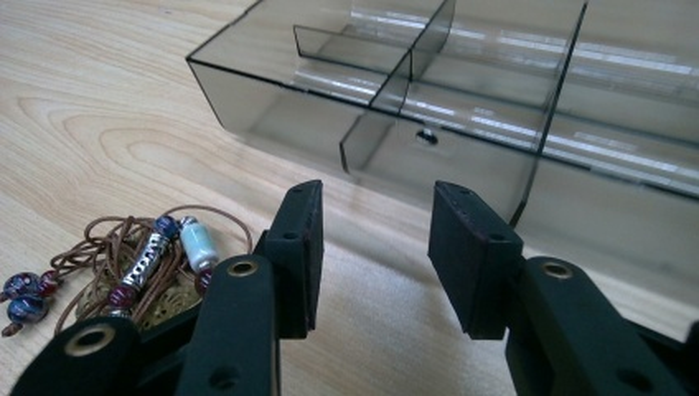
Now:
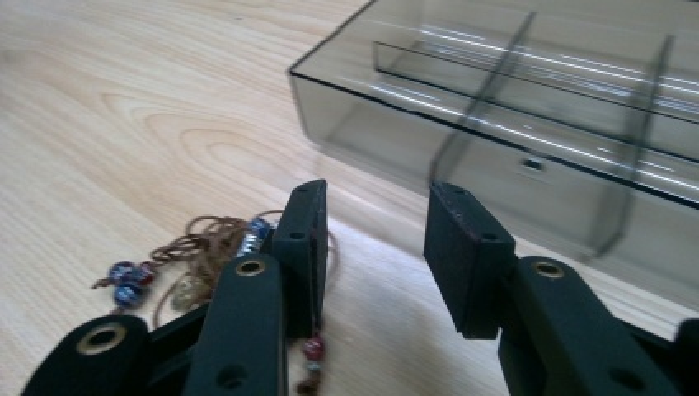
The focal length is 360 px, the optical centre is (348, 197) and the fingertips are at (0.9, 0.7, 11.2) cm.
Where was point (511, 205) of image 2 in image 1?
[426, 183]
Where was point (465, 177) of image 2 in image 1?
[388, 158]
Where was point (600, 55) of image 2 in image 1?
[524, 27]
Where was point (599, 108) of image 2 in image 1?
[521, 80]
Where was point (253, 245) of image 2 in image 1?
[156, 244]
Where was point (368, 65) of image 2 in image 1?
[291, 51]
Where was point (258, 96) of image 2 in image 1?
[183, 91]
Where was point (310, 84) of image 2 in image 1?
[213, 72]
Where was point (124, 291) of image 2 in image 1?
[20, 304]
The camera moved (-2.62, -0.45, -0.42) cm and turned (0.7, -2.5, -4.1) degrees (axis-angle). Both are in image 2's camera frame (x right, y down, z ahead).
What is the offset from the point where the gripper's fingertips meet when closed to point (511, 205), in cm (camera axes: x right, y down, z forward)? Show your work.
Same point in image 1: (426, 183)
Lens distortion: small
Without the rotation = (426, 183) rotated by (-0.7, 2.5, 4.1) degrees = (443, 194)
Parallax in x = 443 − 511 = -68 px
Pixels from centre = 443 − 348 = 95 px
Depth = (focal length × move right − pixels from centre × move ahead) / parallax = (360 × (-2.62) − 95 × (-0.42)) / (-68) = (-943.2 − (-39.9)) / (-68) = -903.3 / (-68) = 13.3 cm
Right of the camera = (x − centre x) × depth / focal length = (511 − 348) × 13.3 / 360 = 6.0 cm
Down from the camera = (y − centre y) × depth / focal length = (205 − 197) × 13.3 / 360 = 0.3 cm
From the fingertips = (right, down, depth) − fingertips = (6.0, 0.3, 13.3) − (0.9, 0.7, 11.2) = (5.1, -0.4, 2.1) cm
Would the fingertips close on that exact spot? no
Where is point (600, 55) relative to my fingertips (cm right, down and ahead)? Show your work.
Same point in image 1: (524, 27)
Lens distortion: small
Without the rotation = (524, 27) rotated by (-0.7, 2.5, 4.1) degrees = (555, 42)
Parallax in x = 555 − 600 = -45 px
Pixels from centre = 555 − 348 = 207 px
Depth = (focal length × move right − pixels from centre × move ahead) / parallax = (360 × (-2.62) − 207 × (-0.42)) / (-45) = (-943.2 − (-86.94)) / (-45) = -856.26 / (-45) = 19.0 cm
Right of the camera ≈ 13.5 cm
Down from the camera ≈ -7.6 cm
From the fingertips = (right, down, depth) − fingertips = (13.5, -7.6, 19.0) − (0.9, 0.7, 11.2) = (12.6, -8.3, 7.8) cm
Would the fingertips close on that exact spot? no
